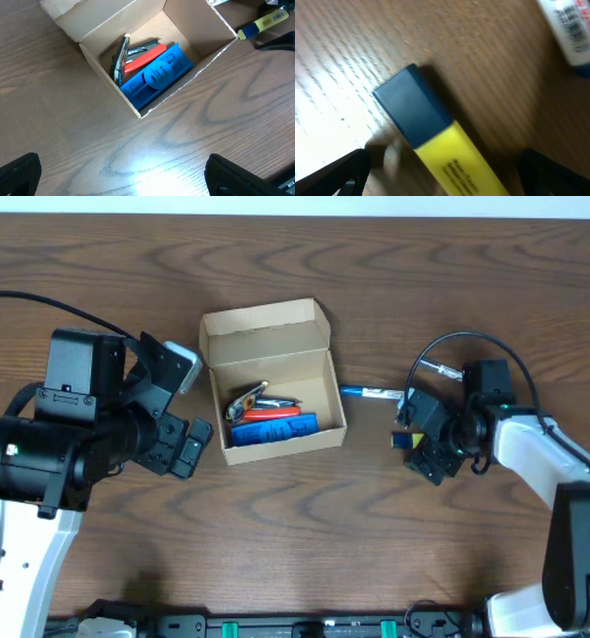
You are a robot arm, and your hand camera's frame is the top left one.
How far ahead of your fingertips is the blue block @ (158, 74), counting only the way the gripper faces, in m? about 0.24 m
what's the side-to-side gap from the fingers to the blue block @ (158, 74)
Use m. 0.07 m right
